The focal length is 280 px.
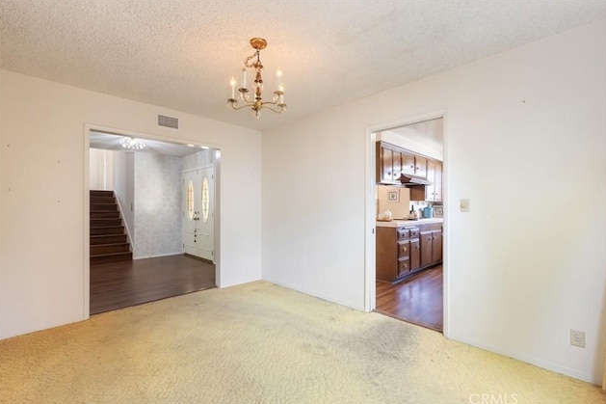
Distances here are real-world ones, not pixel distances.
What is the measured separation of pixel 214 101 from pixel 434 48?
2.49 m

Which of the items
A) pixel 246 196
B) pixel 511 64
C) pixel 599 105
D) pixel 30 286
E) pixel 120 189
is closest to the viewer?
pixel 599 105

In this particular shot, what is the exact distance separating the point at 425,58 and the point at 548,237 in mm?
1780

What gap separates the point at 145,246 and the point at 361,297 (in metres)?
5.70

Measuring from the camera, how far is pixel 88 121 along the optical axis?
320 centimetres

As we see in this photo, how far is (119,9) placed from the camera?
6.18 ft

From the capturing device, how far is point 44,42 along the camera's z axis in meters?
2.27

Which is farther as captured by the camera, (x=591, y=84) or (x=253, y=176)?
(x=253, y=176)

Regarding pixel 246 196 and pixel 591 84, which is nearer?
pixel 591 84

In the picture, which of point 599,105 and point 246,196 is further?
point 246,196

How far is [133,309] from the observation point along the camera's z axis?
3434 millimetres

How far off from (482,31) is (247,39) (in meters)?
1.78

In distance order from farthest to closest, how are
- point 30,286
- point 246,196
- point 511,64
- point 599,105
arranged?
point 246,196 > point 30,286 > point 511,64 > point 599,105

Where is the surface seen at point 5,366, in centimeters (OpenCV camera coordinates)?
(-234, 130, 223)

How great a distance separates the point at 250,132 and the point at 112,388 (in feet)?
12.2

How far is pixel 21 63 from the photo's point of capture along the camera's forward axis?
2.59 metres

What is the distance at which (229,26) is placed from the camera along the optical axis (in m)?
2.05

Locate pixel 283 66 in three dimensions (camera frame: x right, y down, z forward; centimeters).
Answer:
(-18, -125, 263)

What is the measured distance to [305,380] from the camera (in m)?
2.07

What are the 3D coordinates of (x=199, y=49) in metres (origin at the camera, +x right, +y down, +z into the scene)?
(-0.86, -1.26, 2.36)

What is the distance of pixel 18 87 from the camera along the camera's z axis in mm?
2787

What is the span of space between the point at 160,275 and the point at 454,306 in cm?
473

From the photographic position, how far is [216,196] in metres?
4.43
